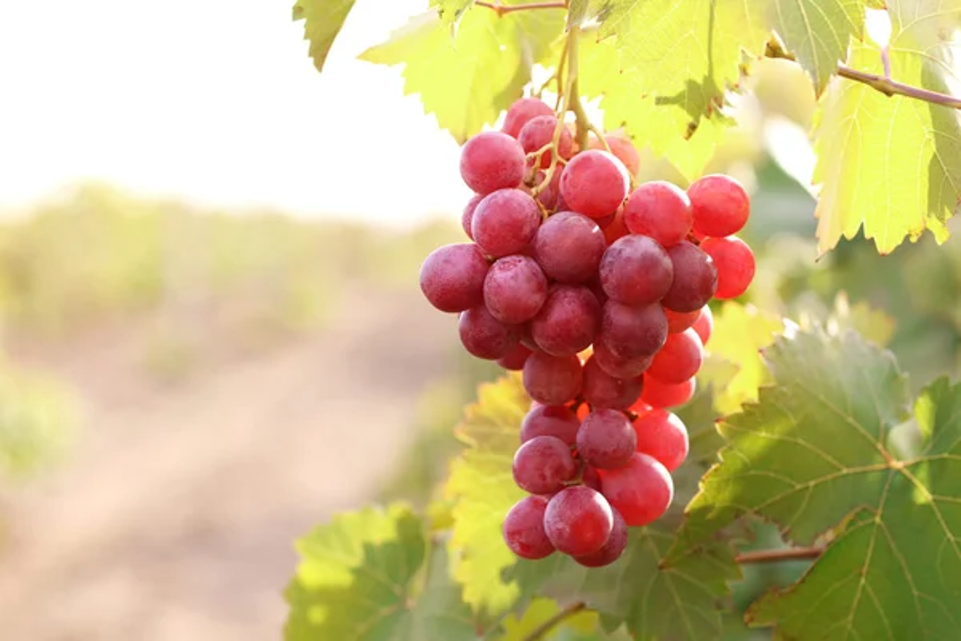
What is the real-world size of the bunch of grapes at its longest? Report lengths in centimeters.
About 15.4cm.
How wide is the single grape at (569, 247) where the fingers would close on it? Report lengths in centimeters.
Probably around 2.3cm.
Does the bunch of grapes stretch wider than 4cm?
Yep
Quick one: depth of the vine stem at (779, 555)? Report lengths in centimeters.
Approximately 59.4cm.
